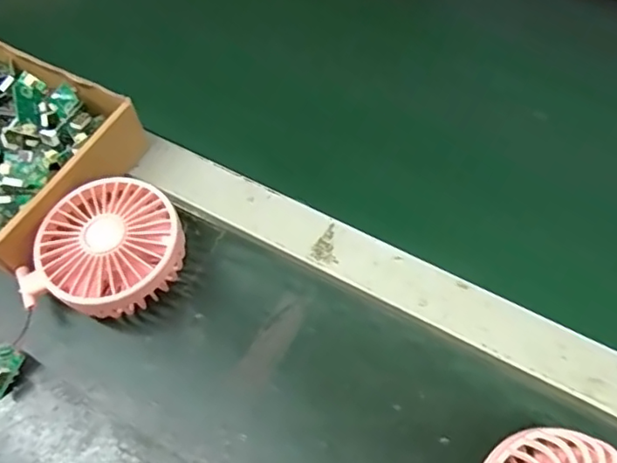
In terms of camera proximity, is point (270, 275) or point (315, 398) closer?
point (315, 398)

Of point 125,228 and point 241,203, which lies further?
point 241,203

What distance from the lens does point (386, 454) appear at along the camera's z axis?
350mm

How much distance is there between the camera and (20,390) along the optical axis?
14.99 inches

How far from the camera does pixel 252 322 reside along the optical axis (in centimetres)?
38.8

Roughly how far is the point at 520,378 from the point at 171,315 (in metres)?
0.226

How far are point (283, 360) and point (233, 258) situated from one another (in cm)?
8.0

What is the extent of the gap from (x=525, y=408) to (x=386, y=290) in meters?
0.110

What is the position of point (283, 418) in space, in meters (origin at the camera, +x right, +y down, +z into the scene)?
(-0.014, 0.111, 0.358)

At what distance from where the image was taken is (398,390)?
0.363 m

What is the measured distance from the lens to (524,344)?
0.365m

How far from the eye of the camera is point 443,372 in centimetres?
36.5

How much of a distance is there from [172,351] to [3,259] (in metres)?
0.120

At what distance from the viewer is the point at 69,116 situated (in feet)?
1.387

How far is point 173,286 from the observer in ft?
1.313

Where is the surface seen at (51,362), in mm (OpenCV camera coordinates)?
(-163, 83, 385)

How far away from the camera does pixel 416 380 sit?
1.195 ft

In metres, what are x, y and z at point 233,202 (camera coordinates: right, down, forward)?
(-0.054, -0.022, 0.425)

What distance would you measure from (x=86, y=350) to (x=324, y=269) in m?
0.161

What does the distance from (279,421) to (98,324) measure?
5.31 inches
